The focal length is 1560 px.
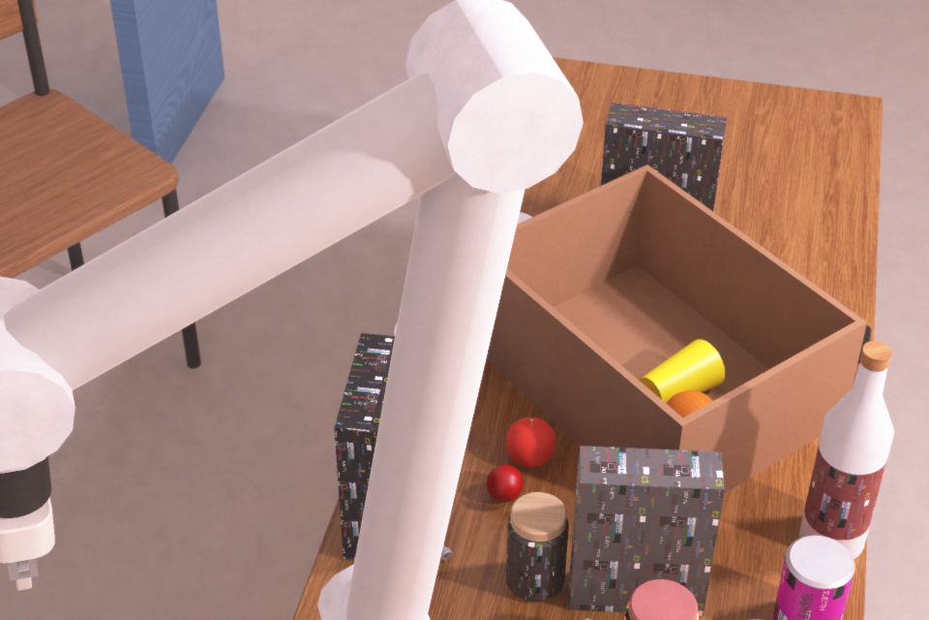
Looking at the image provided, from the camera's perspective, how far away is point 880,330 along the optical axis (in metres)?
3.172

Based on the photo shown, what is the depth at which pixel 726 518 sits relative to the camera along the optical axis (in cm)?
187.5

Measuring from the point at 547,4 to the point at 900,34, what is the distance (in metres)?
0.919

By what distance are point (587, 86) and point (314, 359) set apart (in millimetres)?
855

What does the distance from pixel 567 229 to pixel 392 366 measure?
78.1cm

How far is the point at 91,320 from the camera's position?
1.187 meters

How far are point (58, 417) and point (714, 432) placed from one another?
0.851 meters

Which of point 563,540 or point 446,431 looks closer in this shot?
point 446,431

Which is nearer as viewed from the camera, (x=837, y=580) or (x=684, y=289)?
(x=837, y=580)

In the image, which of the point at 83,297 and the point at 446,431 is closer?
the point at 83,297

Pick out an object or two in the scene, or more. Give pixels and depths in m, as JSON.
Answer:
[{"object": "can", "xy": [814, 580], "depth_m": 1.664}, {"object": "bottle", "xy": [852, 457], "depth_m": 1.711}]

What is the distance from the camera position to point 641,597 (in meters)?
1.619

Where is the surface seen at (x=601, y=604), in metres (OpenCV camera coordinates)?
(0.154, 0.332, 1.760)

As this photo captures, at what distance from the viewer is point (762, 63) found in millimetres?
3932

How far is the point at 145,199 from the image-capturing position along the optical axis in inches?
108.13

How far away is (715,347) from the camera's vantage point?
6.890 ft

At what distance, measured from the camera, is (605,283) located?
2.199 meters

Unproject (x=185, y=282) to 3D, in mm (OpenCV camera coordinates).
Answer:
(-211, -21, 1181)
